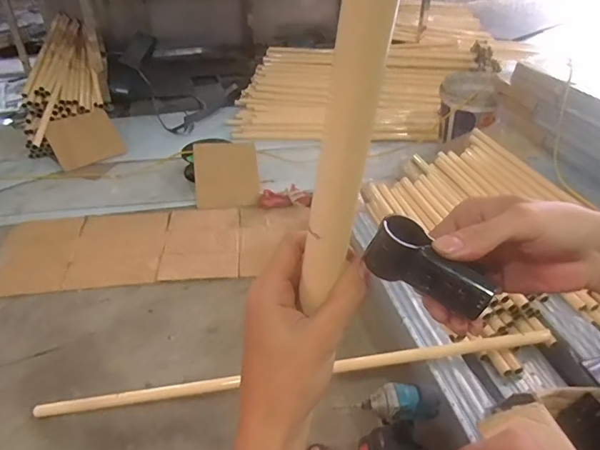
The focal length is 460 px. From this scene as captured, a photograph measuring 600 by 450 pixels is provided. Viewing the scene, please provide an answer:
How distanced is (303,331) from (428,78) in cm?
257.2

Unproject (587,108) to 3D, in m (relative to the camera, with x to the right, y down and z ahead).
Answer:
(0.891, -0.362, 1.434)

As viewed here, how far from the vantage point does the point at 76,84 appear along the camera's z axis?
2287 mm

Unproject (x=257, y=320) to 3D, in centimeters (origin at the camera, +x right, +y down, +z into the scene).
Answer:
(-2.7, 6.1, 29.4)

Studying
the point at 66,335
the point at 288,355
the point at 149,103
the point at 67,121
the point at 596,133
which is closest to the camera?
the point at 288,355

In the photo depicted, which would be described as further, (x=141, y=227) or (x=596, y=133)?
(x=141, y=227)

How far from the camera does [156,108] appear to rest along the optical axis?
2.37 m

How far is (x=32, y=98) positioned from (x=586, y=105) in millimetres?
2222

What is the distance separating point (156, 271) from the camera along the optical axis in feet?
4.91

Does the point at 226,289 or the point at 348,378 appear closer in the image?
the point at 348,378

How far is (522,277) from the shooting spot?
0.33 metres

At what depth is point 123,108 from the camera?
8.443ft

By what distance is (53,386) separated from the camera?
116.4 centimetres

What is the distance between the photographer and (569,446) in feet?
2.47

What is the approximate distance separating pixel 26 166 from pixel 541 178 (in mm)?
2035

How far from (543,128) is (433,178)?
1.438ft

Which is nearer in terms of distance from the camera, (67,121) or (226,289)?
(226,289)

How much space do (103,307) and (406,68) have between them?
6.847ft

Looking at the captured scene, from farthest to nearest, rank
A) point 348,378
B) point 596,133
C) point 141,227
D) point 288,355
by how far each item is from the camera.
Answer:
1. point 141,227
2. point 596,133
3. point 348,378
4. point 288,355

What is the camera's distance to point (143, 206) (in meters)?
1.82

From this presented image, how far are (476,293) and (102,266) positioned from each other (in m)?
1.45

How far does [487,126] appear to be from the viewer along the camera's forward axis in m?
1.92

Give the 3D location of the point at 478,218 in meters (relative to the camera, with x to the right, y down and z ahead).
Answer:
(0.127, -0.005, 0.329)
